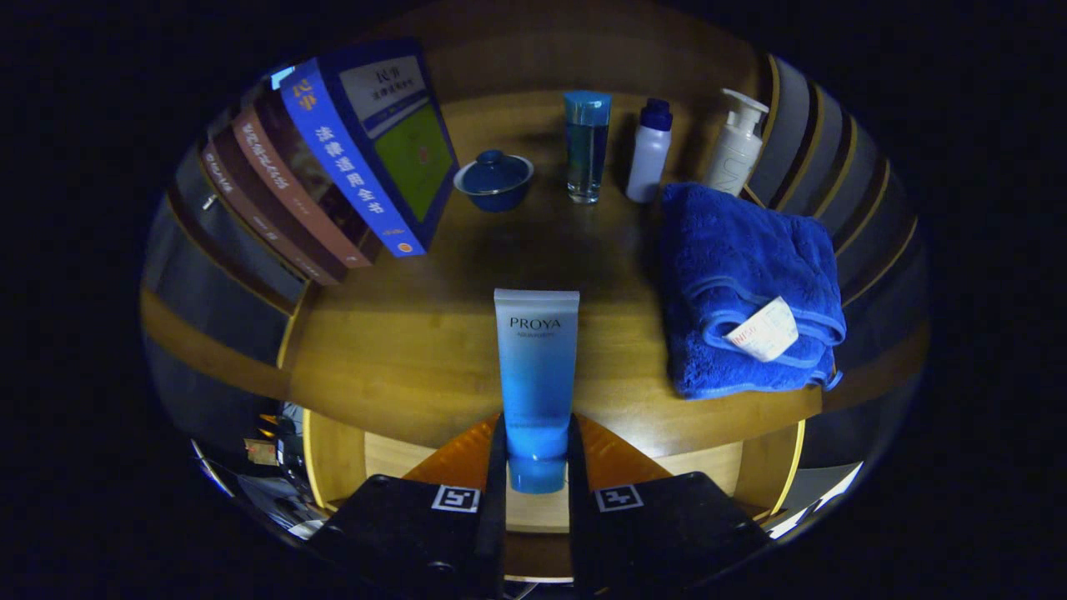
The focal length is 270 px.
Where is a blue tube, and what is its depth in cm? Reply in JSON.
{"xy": [535, 313], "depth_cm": 10.5}
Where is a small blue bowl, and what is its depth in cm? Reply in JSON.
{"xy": [490, 180], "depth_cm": 21.2}
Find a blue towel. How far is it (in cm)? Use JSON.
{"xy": [746, 252], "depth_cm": 13.1}
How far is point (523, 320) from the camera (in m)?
0.106
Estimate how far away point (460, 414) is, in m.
0.174
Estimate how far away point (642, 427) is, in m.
0.160
